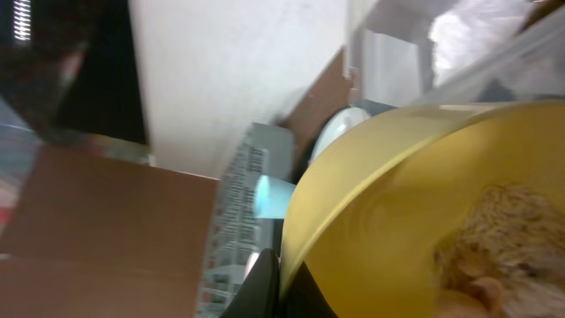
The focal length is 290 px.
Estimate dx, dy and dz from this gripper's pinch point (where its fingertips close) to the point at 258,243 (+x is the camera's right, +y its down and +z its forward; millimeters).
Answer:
(-43, 134, 472)

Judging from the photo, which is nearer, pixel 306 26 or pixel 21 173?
pixel 306 26

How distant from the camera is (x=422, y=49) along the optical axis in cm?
29.0

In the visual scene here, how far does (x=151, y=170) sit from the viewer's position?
1.228 metres

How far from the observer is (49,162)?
1.116 meters

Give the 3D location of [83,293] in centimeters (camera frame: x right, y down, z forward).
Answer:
(-69.5, 48.0, 100.4)

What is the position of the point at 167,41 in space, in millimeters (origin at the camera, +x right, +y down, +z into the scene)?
(-225, -232, 570)

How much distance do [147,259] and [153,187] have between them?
287 mm

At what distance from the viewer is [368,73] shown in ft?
0.830

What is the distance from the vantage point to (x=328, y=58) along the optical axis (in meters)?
0.563

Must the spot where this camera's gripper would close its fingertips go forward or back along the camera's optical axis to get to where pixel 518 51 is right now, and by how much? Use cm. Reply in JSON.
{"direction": "forward", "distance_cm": 9.5}

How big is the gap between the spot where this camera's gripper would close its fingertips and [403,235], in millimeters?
70

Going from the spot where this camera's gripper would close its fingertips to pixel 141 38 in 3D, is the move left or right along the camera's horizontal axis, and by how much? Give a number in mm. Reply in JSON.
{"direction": "left", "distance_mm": 277}

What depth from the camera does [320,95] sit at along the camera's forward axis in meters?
0.580

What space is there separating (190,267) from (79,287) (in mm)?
380

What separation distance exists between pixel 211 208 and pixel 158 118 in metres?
0.527

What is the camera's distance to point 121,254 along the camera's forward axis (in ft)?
3.551

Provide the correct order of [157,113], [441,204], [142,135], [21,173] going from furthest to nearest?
[21,173] → [142,135] → [157,113] → [441,204]

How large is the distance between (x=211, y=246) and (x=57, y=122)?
27.03 inches

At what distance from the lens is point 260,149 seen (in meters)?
0.650

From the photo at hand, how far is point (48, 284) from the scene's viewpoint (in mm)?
982

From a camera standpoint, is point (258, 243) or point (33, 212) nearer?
point (258, 243)

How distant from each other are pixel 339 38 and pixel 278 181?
0.918 feet

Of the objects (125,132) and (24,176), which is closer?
(125,132)

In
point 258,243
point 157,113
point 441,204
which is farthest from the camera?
point 157,113

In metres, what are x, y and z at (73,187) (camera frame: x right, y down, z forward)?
(-0.805, 0.115, 1.108)

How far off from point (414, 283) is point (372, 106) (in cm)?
15.0
